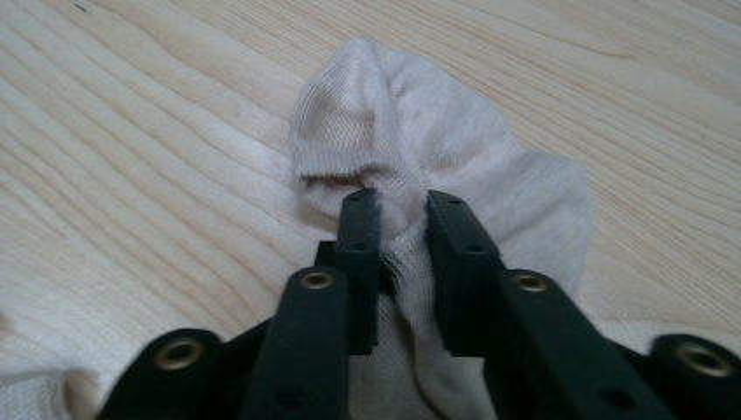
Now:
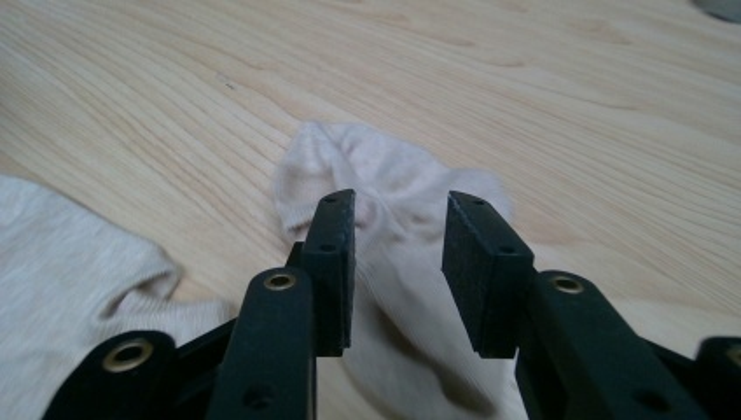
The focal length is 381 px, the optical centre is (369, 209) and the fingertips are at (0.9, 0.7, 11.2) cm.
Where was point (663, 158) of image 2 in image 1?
[662, 125]
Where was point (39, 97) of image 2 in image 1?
out of view
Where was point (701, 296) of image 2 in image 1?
[703, 311]
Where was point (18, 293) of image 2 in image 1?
out of view
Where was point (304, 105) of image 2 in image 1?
[197, 43]
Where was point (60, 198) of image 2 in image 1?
out of view
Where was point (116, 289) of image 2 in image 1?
out of view
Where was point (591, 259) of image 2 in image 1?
[581, 267]
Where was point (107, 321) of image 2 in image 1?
out of view
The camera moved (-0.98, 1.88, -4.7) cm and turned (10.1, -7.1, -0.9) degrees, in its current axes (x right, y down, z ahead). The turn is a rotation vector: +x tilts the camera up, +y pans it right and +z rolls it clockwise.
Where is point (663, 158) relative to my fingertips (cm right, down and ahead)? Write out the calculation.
Same point in image 1: (662, 125)
Lens distortion: small
Corrected for the turn = (662, 125) rotated by (-10.1, 7.1, 0.9) degrees = (738, 193)
Shift in x = 738 - 663 = 75 px
Pixels from centre = 738 - 369 = 369 px
Depth = (focal length * move right - pixels from centre * move ahead) / shift = (381 * (-0.98) - 369 * (-4.7)) / 75 = (-373.38 - (-1734.3)) / 75 = 1360.92 / 75 = 18.1 cm
Right of the camera: about 14.1 cm
Down from the camera: about -2.5 cm
From the fingertips = (right, down, depth) - fingertips = (14.1, -2.5, 18.1) - (0.9, 0.7, 11.2) = (13.2, -3.2, 6.9) cm
Would the fingertips close on that exact spot? no
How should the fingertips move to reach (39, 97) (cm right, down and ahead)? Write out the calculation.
Same point in image 1: out of view, so can't triangulate
Estimated depth: about 20.2 cm
Right of the camera: about -17.7 cm
Down from the camera: about -6.0 cm
From the fingertips = (right, down, depth) - fingertips = (-17.7, -6.0, 20.2) - (0.9, 0.7, 11.2) = (-18.6, -6.7, 9.0) cm
Would the fingertips close on that exact spot? no
